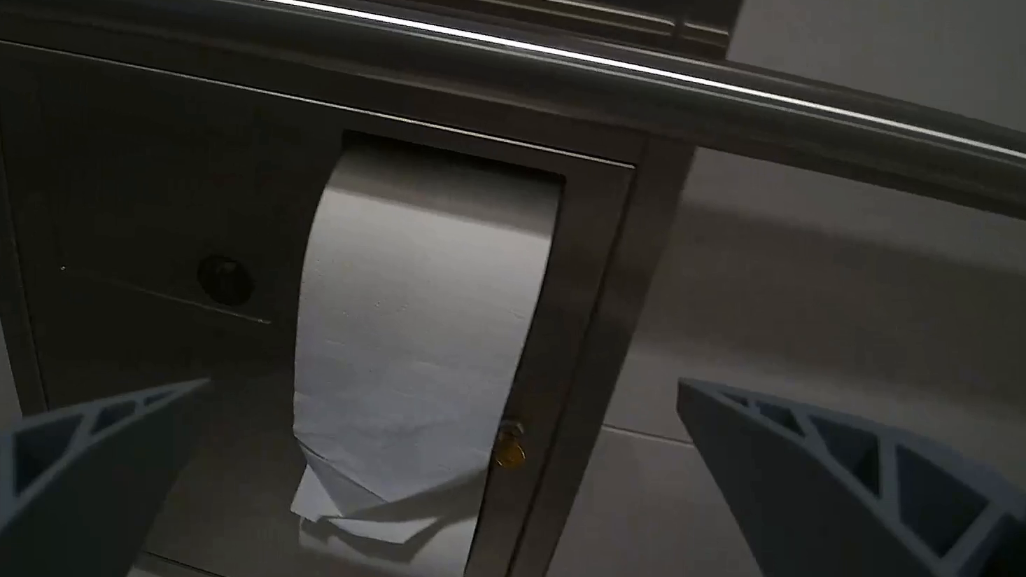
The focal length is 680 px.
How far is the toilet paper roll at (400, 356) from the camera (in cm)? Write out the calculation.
Actual size ≈ 11.7 cm
Endpoints: (297, 329), (511, 386)
Size in the image = √((511 - 297)² + (386 - 329)²) = 221 px
Distance from the camera = focal length · actual size / size in the image = 680 · 11.7 / 221 = 36.0 cm
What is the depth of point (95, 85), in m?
0.37
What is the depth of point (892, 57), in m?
0.31
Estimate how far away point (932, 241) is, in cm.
34.5
